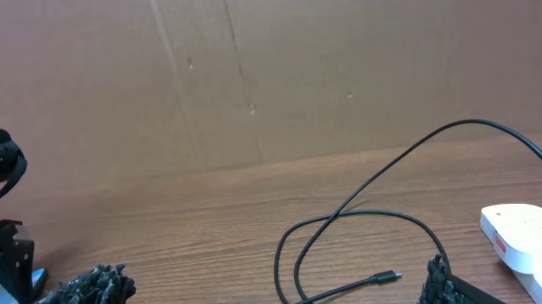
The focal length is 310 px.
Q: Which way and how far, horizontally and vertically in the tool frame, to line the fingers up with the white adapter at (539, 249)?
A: Aligning the claw with the white adapter at (539, 249) in the gripper's own frame takes 21.4 cm right and 9.1 cm down.
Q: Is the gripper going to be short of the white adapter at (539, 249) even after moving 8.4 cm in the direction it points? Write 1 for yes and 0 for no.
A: 1
